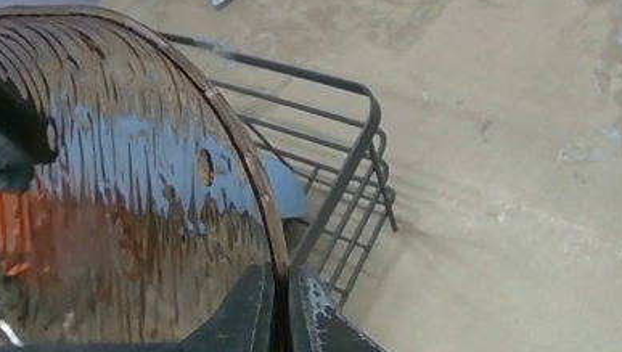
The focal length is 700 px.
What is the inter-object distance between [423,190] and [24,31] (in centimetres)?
31.1

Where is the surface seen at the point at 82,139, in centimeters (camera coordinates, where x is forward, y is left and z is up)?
(19.7, 6.5, 1.1)

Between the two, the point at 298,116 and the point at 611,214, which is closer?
the point at 611,214

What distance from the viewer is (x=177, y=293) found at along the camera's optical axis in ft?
0.601

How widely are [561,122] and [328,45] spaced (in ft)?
0.664

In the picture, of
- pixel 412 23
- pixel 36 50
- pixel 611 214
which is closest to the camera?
pixel 36 50

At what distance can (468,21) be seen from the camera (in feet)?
1.688

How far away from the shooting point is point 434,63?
20.04 inches

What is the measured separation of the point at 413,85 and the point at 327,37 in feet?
0.326

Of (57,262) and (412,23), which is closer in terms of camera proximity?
(57,262)

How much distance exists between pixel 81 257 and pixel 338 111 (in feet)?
1.123

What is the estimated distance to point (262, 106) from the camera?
1.857 feet

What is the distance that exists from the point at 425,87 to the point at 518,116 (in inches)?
2.90

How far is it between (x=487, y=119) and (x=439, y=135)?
3.4 cm

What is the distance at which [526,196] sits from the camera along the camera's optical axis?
1.415ft

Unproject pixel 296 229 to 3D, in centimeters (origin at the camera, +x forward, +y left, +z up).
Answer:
(47.9, 1.0, -3.5)

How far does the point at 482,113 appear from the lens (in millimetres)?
472

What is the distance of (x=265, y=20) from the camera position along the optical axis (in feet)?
2.017

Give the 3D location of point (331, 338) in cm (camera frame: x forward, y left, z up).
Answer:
(9.6, -0.3, -2.1)

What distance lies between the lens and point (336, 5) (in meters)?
0.583

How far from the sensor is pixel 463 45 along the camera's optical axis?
1.658ft

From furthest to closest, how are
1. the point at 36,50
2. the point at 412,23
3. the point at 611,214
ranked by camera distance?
the point at 412,23
the point at 611,214
the point at 36,50

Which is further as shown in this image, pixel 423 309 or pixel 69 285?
pixel 423 309
